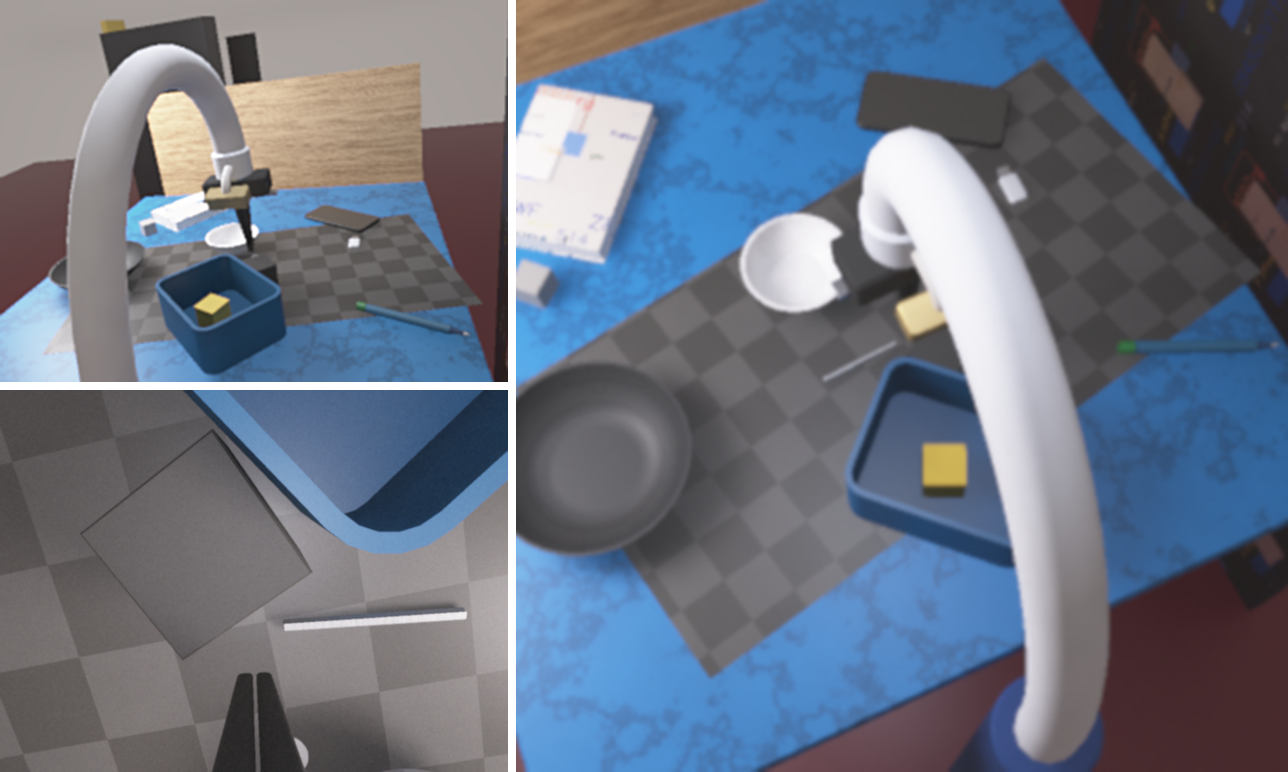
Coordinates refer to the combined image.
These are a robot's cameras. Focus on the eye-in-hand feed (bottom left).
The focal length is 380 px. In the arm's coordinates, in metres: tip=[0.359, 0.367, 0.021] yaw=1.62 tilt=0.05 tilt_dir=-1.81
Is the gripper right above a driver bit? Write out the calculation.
Driver bit: pixel (374, 620)
Going straight down, the gripper lands at: (257, 624)
Offset right in the picture ≈ 0.049 m
Offset up in the picture ≈ 0.003 m
Picture right, in the arm's axes = (cos(yaw), sin(yaw)) = (cos(1.62), sin(1.62)) = (-0.049, 0.999)
Picture up, in the arm's axes = (-sin(yaw), cos(yaw)) = (-0.999, -0.049)
Move = offset right · picture right + offset up · picture up = 0.049 · (-0.049, 0.999) + 0.003 · (-0.999, -0.049) = (-0.005, 0.049) m
Target = tip + move = (0.359, 0.367) + (-0.005, 0.049) = (0.354, 0.416) m
Length of the move = √((-0.005)² + 0.049²) = 0.049 m
Lined up (within 0.02 m)? 0.049 ≥ 0.02, so no
